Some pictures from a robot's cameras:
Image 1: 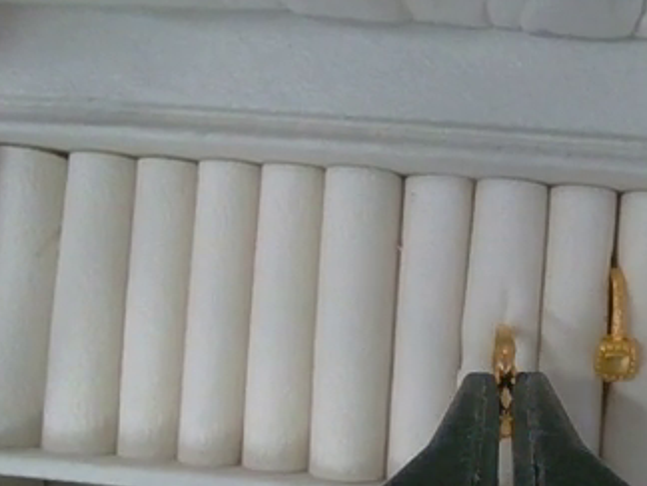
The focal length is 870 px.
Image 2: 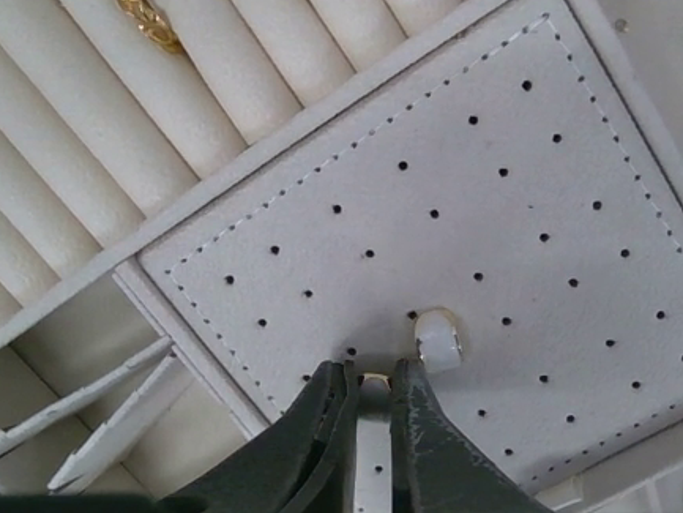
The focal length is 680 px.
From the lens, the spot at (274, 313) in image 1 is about 6.7 inches away.
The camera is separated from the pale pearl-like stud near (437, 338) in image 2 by 5.6 inches.
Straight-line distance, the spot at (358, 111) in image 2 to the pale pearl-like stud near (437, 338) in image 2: 2.0 inches.
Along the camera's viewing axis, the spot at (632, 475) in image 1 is 5.8 inches out.
